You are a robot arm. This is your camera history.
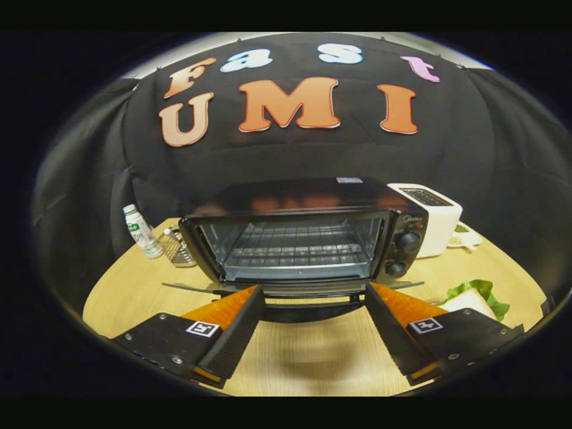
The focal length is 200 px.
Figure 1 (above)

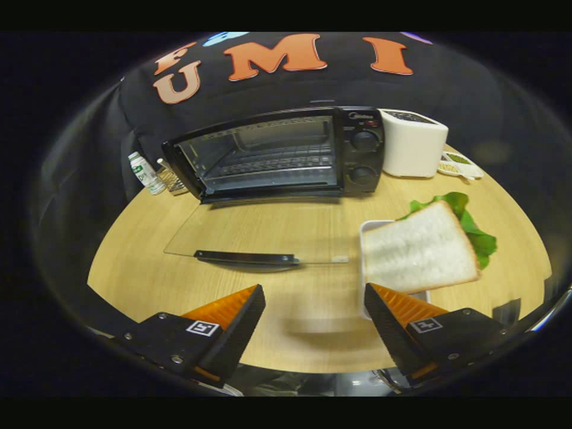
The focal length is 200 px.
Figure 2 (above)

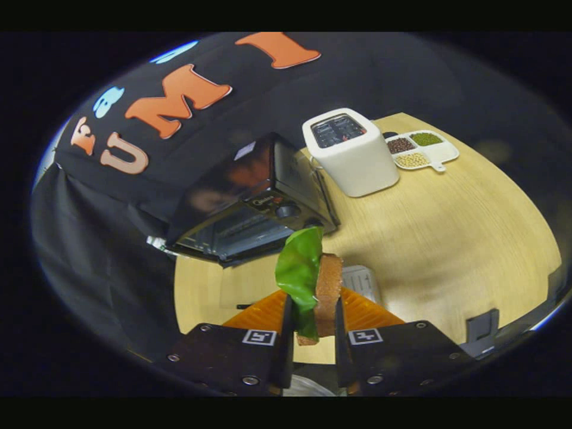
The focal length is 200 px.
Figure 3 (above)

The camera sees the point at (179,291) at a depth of 24.2 inches.
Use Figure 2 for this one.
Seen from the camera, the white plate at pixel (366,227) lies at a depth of 9.1 inches.
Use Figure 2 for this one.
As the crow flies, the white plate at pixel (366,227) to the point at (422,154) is 8.8 inches.
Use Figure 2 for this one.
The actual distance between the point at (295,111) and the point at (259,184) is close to 7.2 inches.
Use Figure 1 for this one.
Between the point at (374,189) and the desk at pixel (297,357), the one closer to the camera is the desk at pixel (297,357).
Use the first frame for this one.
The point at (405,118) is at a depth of 22.1 inches.
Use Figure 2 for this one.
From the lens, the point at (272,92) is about 22.4 inches away.
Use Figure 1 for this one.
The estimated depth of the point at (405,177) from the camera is 26.1 inches.
